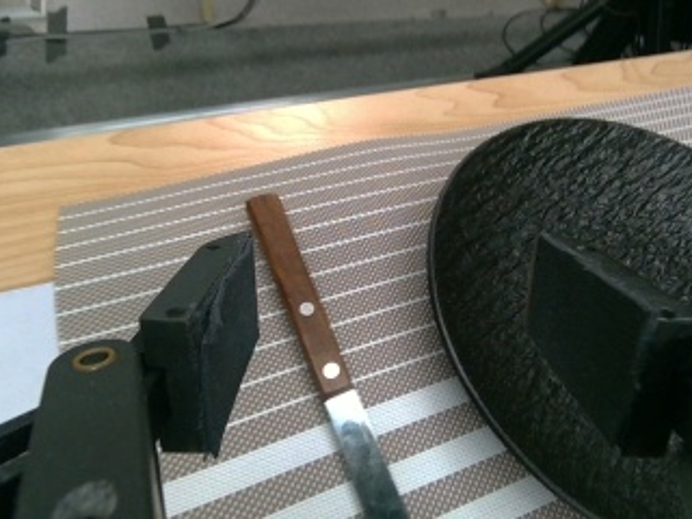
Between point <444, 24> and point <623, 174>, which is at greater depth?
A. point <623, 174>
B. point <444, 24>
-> B
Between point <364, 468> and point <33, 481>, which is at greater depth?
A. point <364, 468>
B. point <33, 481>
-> A
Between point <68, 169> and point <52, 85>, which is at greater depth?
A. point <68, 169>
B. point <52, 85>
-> B
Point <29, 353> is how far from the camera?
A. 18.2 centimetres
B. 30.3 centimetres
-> A
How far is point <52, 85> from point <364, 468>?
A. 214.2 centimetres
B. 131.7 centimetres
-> B
